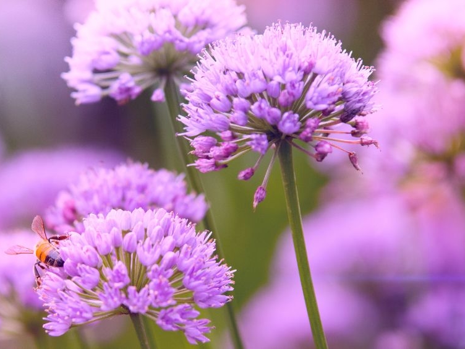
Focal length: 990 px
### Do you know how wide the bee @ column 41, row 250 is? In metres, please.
0.015 m

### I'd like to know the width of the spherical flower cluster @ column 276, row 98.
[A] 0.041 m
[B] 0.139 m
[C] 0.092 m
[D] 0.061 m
[A]

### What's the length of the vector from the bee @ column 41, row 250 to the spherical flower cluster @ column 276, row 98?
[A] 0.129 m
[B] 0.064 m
[B]

